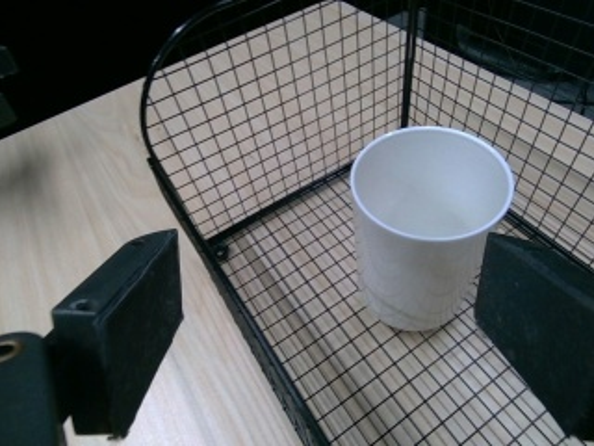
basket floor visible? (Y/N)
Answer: Y.
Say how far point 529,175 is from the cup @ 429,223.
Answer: Approx. 132 mm.
